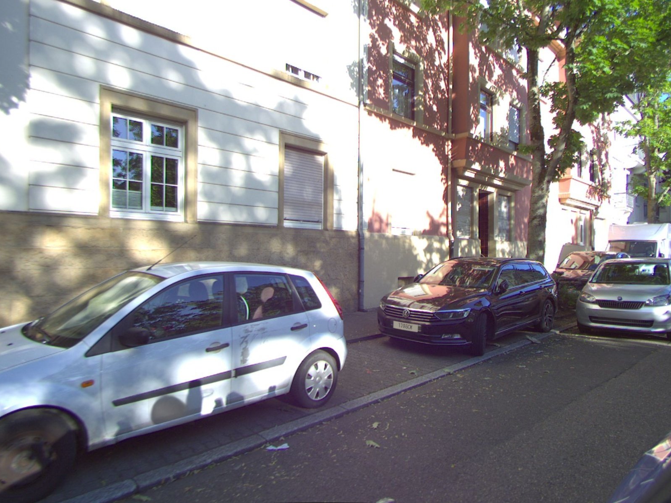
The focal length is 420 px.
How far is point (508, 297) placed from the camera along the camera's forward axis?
7186 millimetres

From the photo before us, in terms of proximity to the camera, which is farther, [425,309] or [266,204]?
[266,204]

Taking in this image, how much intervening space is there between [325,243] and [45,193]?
5.37m

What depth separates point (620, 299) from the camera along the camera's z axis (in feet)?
26.1

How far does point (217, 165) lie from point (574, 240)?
67.2 ft

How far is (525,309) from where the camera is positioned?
759cm

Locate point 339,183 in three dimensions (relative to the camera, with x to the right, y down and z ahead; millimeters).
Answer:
(74, -1559, 9850)

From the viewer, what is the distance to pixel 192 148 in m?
7.29

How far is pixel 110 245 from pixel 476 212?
1180cm

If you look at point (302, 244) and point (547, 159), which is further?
point (547, 159)

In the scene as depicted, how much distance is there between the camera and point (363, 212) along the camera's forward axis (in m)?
10.4

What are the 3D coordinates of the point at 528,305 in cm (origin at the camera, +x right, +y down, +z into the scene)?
(346, 94, 761)

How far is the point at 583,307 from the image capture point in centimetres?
839

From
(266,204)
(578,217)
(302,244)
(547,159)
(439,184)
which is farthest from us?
(578,217)

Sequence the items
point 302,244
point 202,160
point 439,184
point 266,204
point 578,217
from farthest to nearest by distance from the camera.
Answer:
point 578,217
point 439,184
point 302,244
point 266,204
point 202,160

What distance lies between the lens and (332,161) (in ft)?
31.8

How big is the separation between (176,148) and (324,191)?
3530 mm

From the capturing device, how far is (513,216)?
1667 centimetres

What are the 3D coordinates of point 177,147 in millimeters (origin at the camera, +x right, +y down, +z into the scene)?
(-2819, -1787, 7316)

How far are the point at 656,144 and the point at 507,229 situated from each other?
1218cm

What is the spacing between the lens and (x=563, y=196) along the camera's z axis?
20357 mm

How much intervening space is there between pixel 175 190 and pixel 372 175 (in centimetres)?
509

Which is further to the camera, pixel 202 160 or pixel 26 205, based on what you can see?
pixel 202 160
